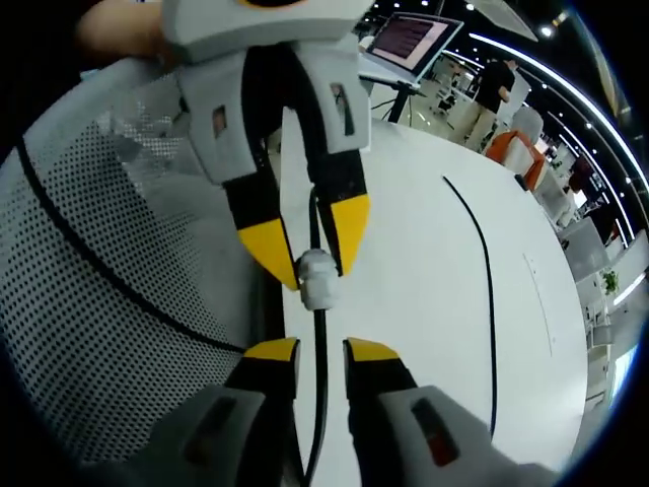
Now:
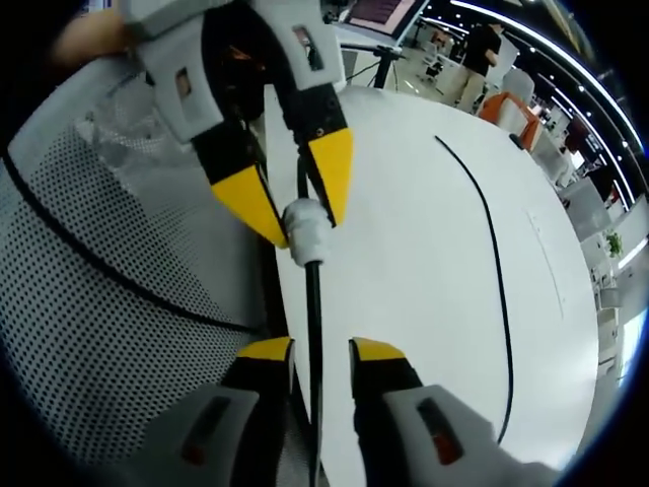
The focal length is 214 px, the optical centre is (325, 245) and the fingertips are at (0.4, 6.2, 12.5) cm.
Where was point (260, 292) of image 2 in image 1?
[260, 313]
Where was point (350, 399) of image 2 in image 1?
[345, 400]
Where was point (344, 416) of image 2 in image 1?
[339, 418]
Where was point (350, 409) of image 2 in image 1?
[345, 410]
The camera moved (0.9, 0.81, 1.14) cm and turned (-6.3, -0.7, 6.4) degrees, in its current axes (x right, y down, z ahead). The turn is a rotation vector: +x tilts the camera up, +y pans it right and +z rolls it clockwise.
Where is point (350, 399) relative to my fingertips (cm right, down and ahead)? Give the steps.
Same point in image 1: (345, 400)
Lens distortion: too large to triangulate
Depth by eye ≈ 16.0 cm
Right of the camera ≈ 2.3 cm
Down from the camera ≈ 14.2 cm
Offset = (right, down, depth) - fingertips = (2.3, 14.2, 16.0) - (0.4, 6.2, 12.5) = (1.9, 8.0, 3.5) cm
If I closed now, would that point be between the fingertips? no
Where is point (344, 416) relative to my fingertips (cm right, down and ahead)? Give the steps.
Same point in image 1: (339, 418)
Lens distortion: too large to triangulate
Depth by eye ≈ 15.0 cm
Right of the camera ≈ 1.7 cm
Down from the camera ≈ 15.7 cm
Offset = (right, down, depth) - fingertips = (1.7, 15.7, 15.0) - (0.4, 6.2, 12.5) = (1.3, 9.5, 2.5) cm
If I closed now, would that point be between the fingertips? no
